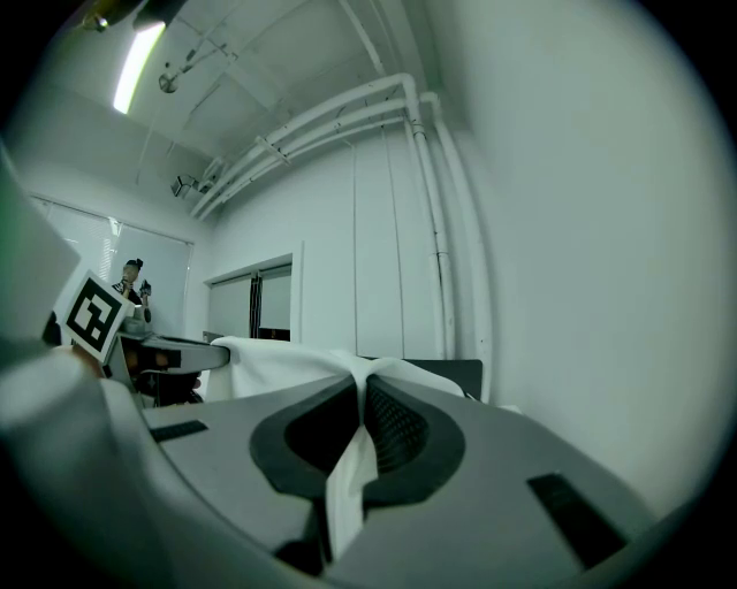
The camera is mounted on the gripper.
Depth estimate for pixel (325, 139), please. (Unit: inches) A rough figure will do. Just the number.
49
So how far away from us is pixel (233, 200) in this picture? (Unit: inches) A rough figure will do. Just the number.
82
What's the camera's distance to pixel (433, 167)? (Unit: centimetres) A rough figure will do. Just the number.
101
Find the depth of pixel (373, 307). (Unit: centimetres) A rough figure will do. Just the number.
106
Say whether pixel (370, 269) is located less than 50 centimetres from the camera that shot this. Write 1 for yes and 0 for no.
0
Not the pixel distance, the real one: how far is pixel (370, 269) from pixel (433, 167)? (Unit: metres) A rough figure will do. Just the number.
0.84
